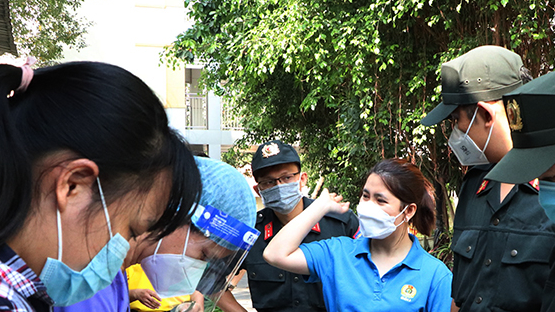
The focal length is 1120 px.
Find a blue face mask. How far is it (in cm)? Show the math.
Location: (88, 276)
Edges: (52, 302), (115, 234)
Size in pixels = √((115 - 52)² + (302 - 234)²) = 93 px
Real size ≈ 12.7 cm
Depth = focal length · real size / size in pixels = 1120 · 12.7 / 93 = 152.9 cm
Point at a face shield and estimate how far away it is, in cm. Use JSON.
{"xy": [219, 250], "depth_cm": 210.8}
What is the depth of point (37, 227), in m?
1.437
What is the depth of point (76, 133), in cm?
143.5
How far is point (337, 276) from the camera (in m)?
3.236
